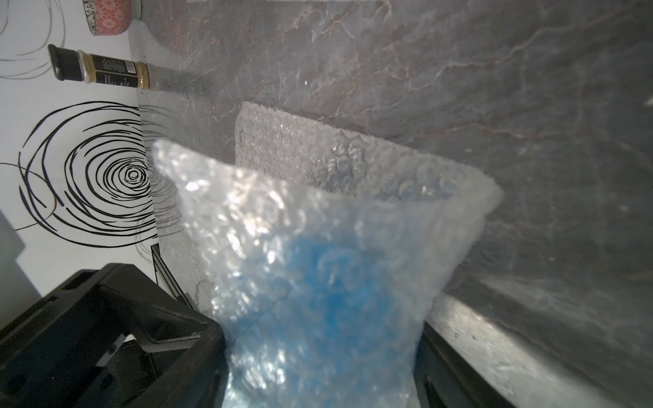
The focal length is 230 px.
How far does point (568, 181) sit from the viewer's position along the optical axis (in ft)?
0.244

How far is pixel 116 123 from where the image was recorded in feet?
1.626

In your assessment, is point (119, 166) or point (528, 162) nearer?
point (528, 162)

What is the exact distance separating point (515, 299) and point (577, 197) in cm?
4.1

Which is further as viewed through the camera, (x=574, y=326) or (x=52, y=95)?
(x=52, y=95)

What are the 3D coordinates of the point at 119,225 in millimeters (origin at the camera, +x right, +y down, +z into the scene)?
(-487, 51, 554)

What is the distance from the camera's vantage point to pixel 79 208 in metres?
0.495

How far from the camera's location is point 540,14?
72 millimetres

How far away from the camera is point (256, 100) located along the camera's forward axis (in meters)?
0.180

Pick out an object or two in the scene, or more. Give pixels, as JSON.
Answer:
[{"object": "goblet", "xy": [325, 289]}]

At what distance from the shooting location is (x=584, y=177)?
0.236 feet

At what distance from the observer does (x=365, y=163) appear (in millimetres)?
122

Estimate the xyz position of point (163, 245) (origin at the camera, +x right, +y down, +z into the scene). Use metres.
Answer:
(-0.363, 0.091, 0.528)

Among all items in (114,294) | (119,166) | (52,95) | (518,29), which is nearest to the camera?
(518,29)

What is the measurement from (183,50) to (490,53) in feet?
0.999

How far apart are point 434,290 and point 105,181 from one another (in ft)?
2.216

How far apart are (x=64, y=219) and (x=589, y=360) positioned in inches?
29.77

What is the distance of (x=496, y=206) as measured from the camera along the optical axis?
0.089 meters
